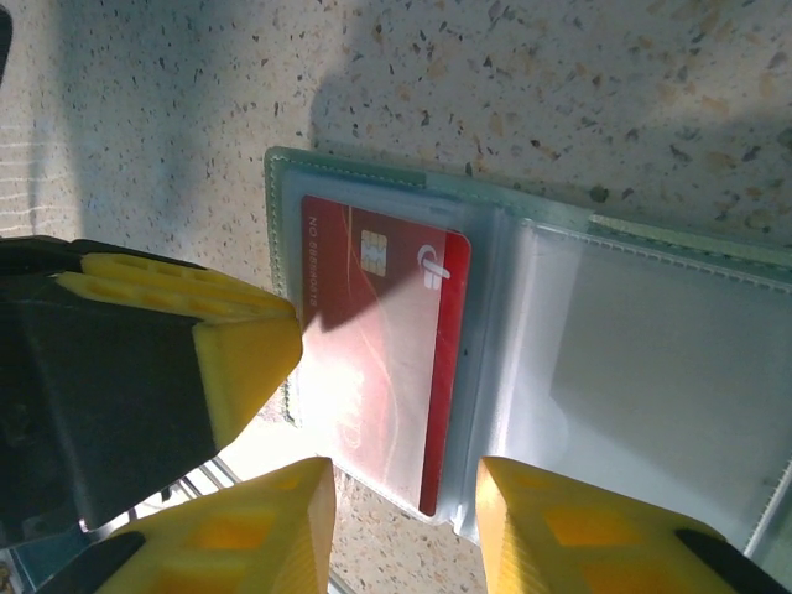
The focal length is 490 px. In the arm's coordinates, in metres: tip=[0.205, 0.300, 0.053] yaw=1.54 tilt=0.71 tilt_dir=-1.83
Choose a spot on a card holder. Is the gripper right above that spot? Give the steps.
Card holder: pixel (625, 347)
Where the gripper would land: (498, 406)
Error right in the picture ≈ 0.027 m
Error up in the picture ≈ 0.023 m
Picture right, in the arm's axes = (cos(yaw), sin(yaw)) = (cos(1.54), sin(1.54)) = (0.031, 1.000)
Picture up, in the arm's axes = (-sin(yaw), cos(yaw)) = (-1.000, 0.031)
Move = error right * picture right + error up * picture up = 0.027 * (0.031, 1.000) + 0.023 * (-1.000, 0.031) = (-0.022, 0.028) m
Target = tip + move = (0.205, 0.300) + (-0.022, 0.028) = (0.183, 0.328) m
Distance to move = sqrt((-0.022)^2 + 0.028^2) = 0.036 m
Lined up (within 0.02 m)? 0.036 >= 0.02, so no
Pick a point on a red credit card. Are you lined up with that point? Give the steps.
Red credit card: pixel (384, 277)
Where the gripper would land: (498, 406)
Error right in the picture ≈ -0.032 m
Error up in the picture ≈ 0.028 m
Picture right, in the arm's axes = (cos(yaw), sin(yaw)) = (cos(1.54), sin(1.54)) = (0.031, 1.000)
Picture up, in the arm's axes = (-sin(yaw), cos(yaw)) = (-1.000, 0.031)
Move = error right * picture right + error up * picture up = -0.032 * (0.031, 1.000) + 0.028 * (-1.000, 0.031) = (-0.029, -0.031) m
Target = tip + move = (0.205, 0.300) + (-0.029, -0.031) = (0.176, 0.269) m
Distance to move = sqrt((-0.029)^2 + (-0.031)^2) = 0.042 m
Lined up (within 0.02 m)? 0.042 >= 0.02, so no
